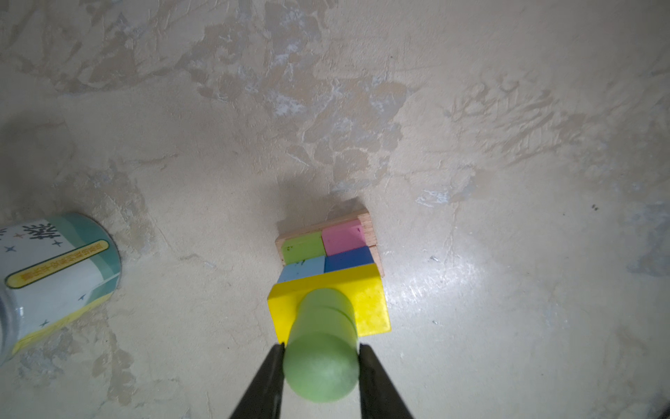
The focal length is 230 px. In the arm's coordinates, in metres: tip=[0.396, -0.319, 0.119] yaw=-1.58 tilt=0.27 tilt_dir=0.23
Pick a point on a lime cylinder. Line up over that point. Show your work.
Lime cylinder: pixel (322, 355)
Going straight down, the gripper lands at: (319, 338)
Gap right in the image ≈ 0.001 m
Gap up in the image ≈ -0.001 m
Image right, in the arm's axes = (cos(yaw), sin(yaw)) = (cos(-1.58), sin(-1.58)) = (-0.009, -1.000)
Image up, in the arm's axes = (-sin(yaw), cos(yaw)) = (1.000, -0.009)
Move = gap right × image right + gap up × image up = 0.001 × (-0.009, -1.000) + (-0.001) × (1.000, -0.009) = (-0.001, -0.001) m
Goal = tip + move = (0.396, -0.319) + (-0.001, -0.001) = (0.395, -0.320) m
Distance to move = √((-0.001)² + (-0.001)²) = 0.001 m
Lined up already (within 0.02 m)? 0.001 < 0.02, so yes
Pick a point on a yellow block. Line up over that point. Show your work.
Yellow block: pixel (357, 281)
Going straight down, the gripper lands at: (319, 338)
Gap right in the image ≈ 0.017 m
Gap up in the image ≈ 0.009 m
Image right, in the arm's axes = (cos(yaw), sin(yaw)) = (cos(-1.58), sin(-1.58)) = (-0.009, -1.000)
Image up, in the arm's axes = (-sin(yaw), cos(yaw)) = (1.000, -0.009)
Move = gap right × image right + gap up × image up = 0.017 × (-0.009, -1.000) + 0.009 × (1.000, -0.009) = (0.009, -0.017) m
Goal = tip + move = (0.396, -0.319) + (0.009, -0.017) = (0.405, -0.336) m
Distance to move = √(0.009² + (-0.017)²) = 0.019 m
Lined up already (within 0.02 m)? 0.019 < 0.02, so yes
